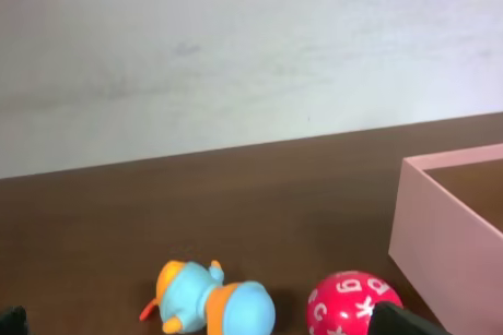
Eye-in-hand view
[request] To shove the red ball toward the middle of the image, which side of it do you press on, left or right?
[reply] right
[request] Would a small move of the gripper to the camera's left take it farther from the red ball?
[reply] yes
